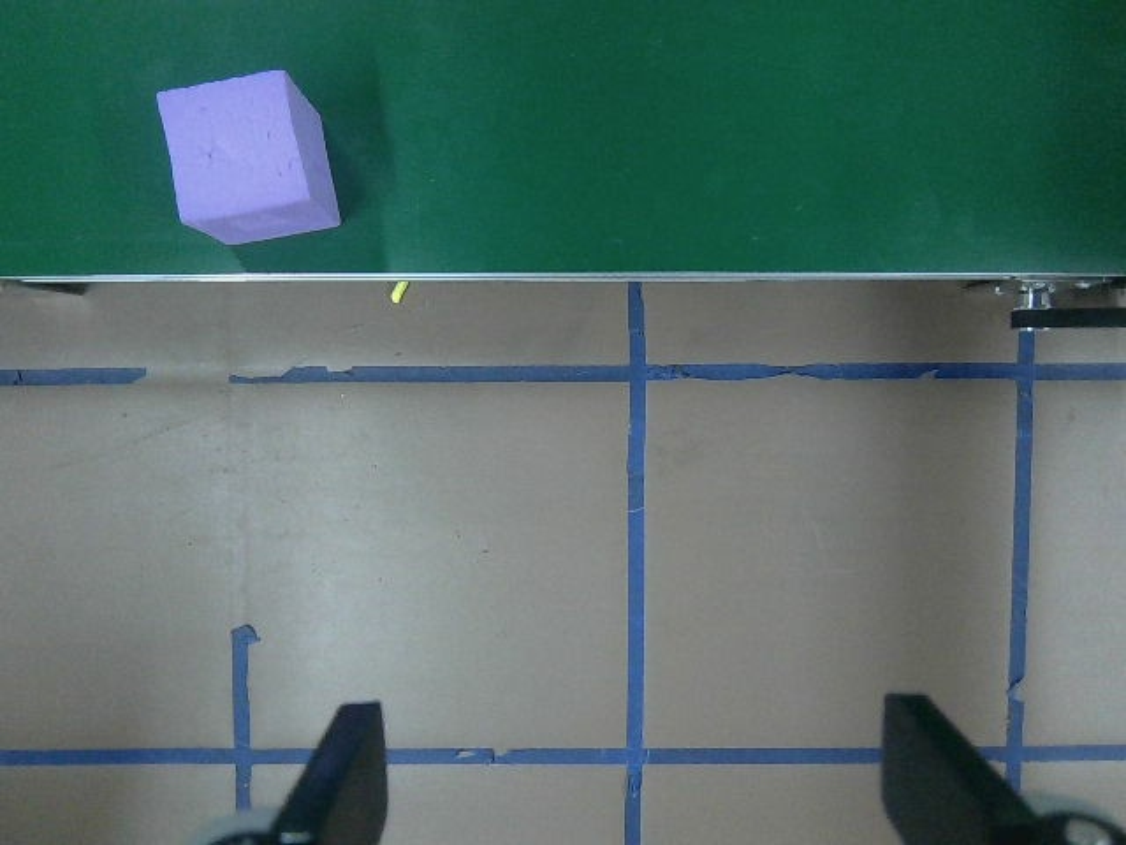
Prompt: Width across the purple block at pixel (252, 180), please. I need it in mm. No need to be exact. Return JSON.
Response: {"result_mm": 72}

